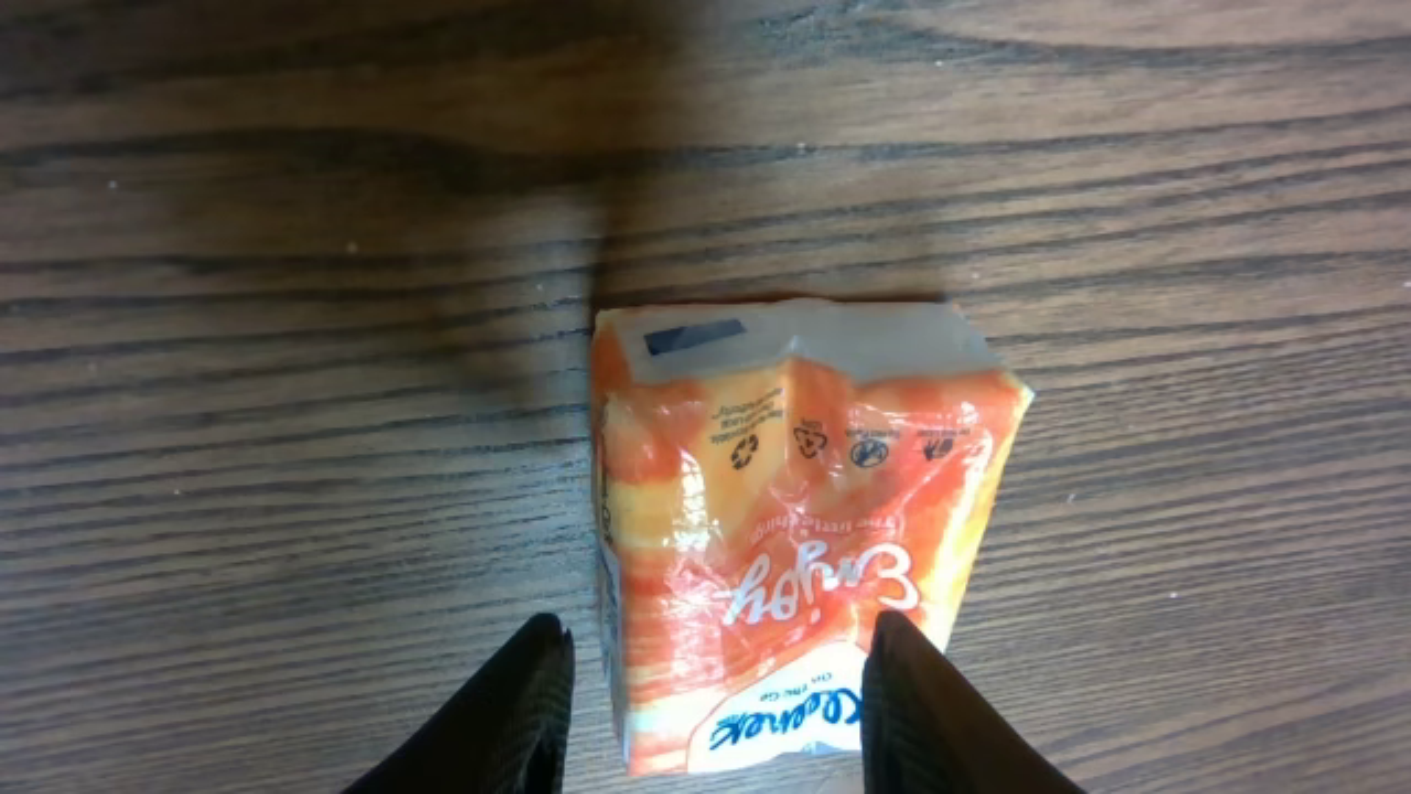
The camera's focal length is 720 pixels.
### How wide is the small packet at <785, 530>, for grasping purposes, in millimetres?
~52 millimetres

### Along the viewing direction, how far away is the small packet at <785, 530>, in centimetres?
~9 centimetres

